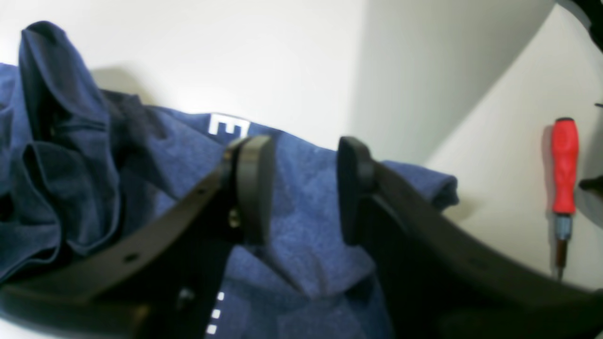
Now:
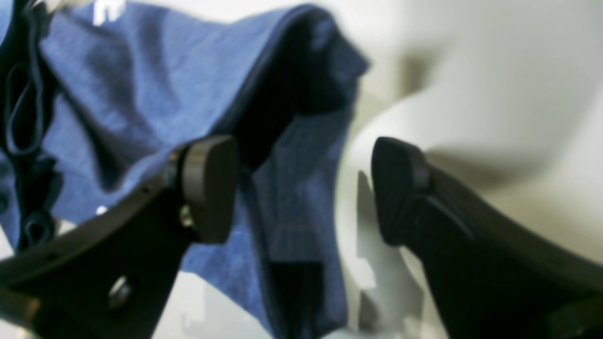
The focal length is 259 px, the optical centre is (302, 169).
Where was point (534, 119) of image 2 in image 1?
[417, 151]
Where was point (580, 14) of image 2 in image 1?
[438, 107]
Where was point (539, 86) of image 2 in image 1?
[420, 136]
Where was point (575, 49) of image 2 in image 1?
[435, 122]
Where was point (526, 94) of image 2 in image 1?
[415, 139]
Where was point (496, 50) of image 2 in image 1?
[404, 115]
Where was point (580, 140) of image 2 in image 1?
[435, 165]
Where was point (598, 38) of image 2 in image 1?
[444, 120]
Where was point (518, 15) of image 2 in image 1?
[414, 101]
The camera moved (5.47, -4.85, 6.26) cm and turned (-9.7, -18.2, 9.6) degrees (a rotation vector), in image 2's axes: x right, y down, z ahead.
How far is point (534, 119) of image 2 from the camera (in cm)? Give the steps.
Same point in image 1: (417, 151)
Lens distortion: small
Corrected for the turn = (417, 151) rotated by (9.7, 18.2, -9.6) degrees = (533, 63)
Parallax in y = 63 - 119 = -56 px
Pixels from centre = 63 - 169 = -106 px
Depth = (focal length · move down - pixels from centre · move ahead) / parallax = (259 · (-4.85) - (-106) · 6.26) / (-56) = (-1256.15 - (-663.56)) / (-56) = -592.59 / (-56) = 10.6 cm
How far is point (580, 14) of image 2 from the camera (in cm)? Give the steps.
Same point in image 1: (438, 107)
Lens distortion: too large to triangulate
Depth by eye ≈ 9.8 cm
